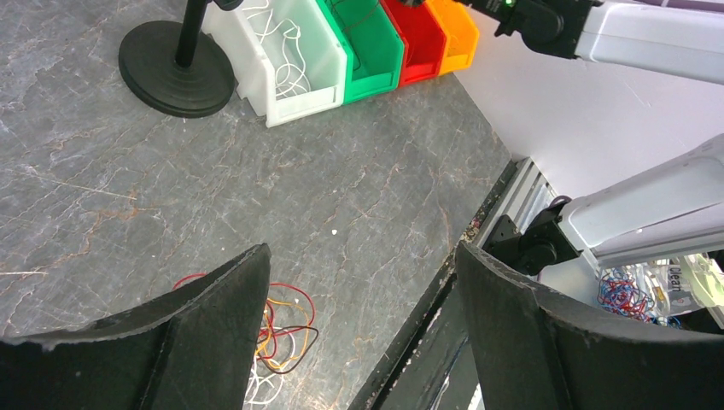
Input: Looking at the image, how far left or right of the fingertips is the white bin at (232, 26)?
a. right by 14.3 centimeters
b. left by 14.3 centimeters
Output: b
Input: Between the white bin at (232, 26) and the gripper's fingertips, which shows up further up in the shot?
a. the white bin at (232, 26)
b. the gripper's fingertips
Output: a
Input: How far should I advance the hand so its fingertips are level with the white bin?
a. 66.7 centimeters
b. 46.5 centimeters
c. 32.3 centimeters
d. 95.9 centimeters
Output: c
